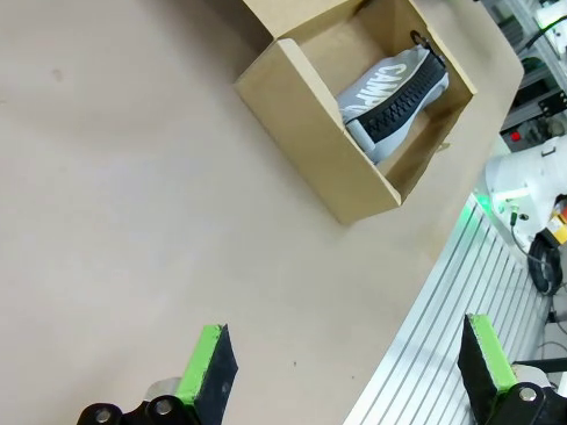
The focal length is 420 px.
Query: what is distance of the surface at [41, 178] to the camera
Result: 29.3 cm.
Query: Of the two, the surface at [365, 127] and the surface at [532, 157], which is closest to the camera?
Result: The surface at [365, 127].
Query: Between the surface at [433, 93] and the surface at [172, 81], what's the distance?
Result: 26.4 cm.
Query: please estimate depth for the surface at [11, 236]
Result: 27.1 cm.
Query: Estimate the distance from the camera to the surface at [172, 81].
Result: 37.0 cm.
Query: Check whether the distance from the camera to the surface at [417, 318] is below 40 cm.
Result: Nope.
